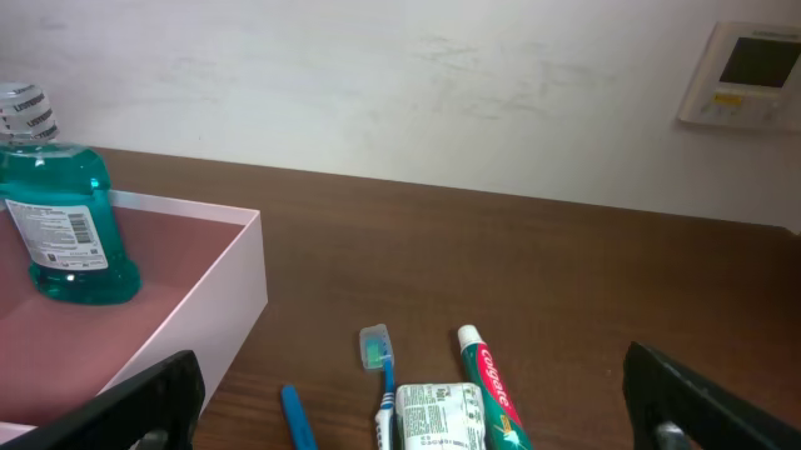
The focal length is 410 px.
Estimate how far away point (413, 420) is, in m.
0.240
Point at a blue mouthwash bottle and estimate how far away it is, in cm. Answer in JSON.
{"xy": [54, 174], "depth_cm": 27.5}
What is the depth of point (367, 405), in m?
0.281
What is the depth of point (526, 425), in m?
0.278
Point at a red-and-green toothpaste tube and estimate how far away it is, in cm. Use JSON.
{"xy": [505, 429], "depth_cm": 25.3}
